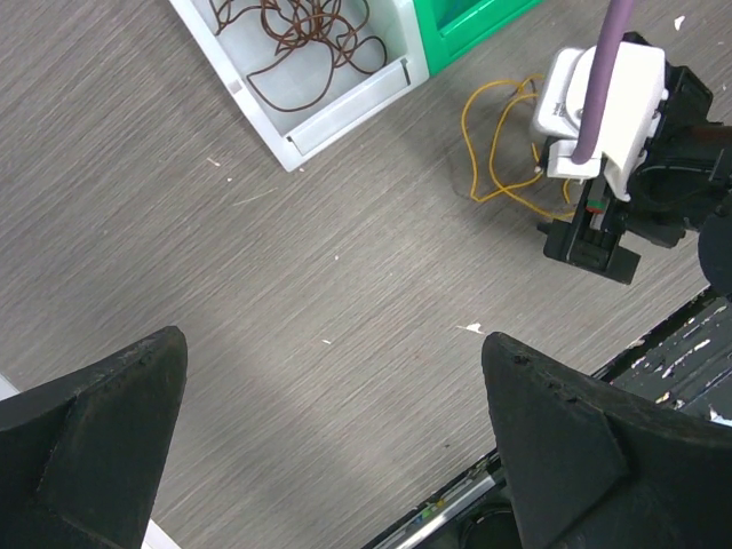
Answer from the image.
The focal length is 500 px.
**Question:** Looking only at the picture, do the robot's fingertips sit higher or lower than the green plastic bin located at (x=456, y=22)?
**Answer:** lower

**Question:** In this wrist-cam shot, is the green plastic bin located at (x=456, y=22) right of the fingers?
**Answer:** yes

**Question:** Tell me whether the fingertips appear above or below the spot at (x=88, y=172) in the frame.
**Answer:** below

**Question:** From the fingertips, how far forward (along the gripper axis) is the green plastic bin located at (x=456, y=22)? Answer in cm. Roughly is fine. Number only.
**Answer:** 25

